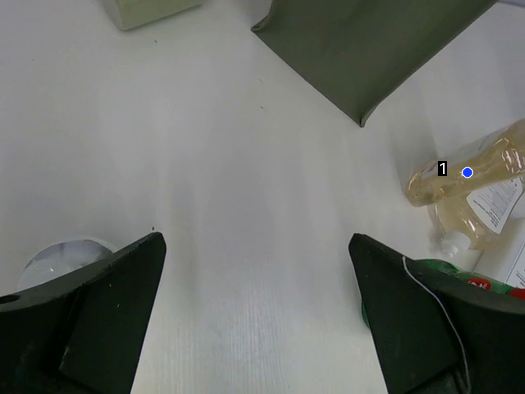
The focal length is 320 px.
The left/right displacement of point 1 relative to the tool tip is 23.7 centimetres to the right.
